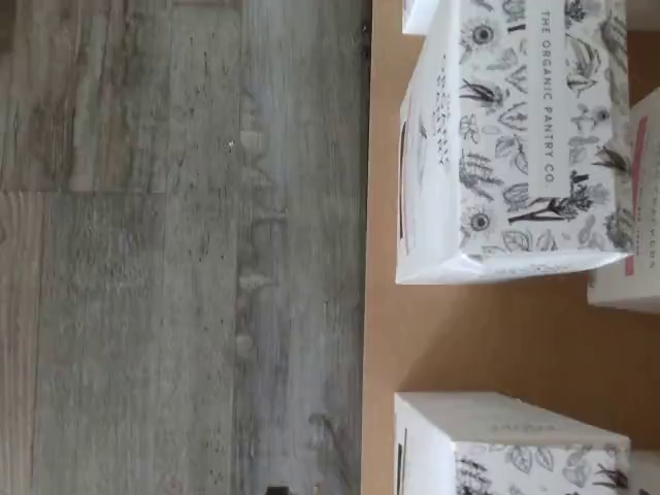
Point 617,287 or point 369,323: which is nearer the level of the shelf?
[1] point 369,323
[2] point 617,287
1
